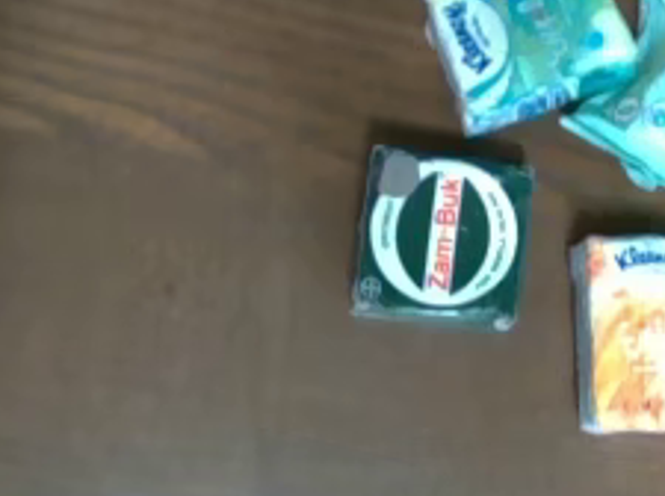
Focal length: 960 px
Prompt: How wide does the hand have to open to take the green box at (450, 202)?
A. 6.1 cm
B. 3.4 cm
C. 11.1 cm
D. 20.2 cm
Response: A. 6.1 cm

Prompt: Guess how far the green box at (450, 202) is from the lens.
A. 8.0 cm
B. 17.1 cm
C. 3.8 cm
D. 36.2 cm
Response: D. 36.2 cm

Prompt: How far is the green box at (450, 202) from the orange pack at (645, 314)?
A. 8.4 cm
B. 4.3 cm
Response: A. 8.4 cm

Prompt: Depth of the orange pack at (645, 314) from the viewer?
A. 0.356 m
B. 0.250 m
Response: A. 0.356 m

